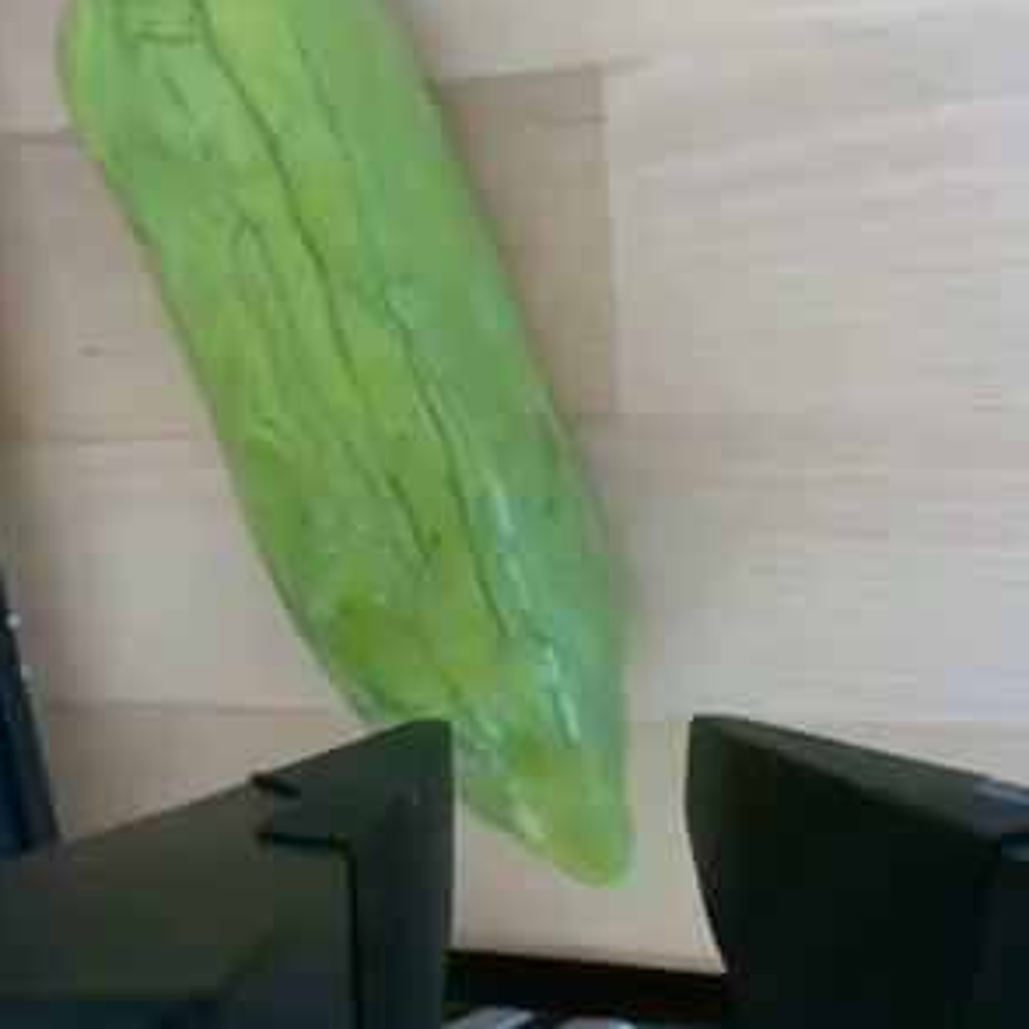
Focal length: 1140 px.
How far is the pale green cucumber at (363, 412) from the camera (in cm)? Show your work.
True size ≈ 4.2 cm
Edges: (229, 471), (531, 339)
Size in the image = √((531 − 229)² + (471 − 339)²) = 330 px
Depth = focal length × true size ÷ size in the image = 1140 × 4.2 ÷ 330 = 14.5 cm
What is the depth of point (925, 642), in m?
0.161
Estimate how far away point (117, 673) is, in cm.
20.4
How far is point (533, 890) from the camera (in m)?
0.193
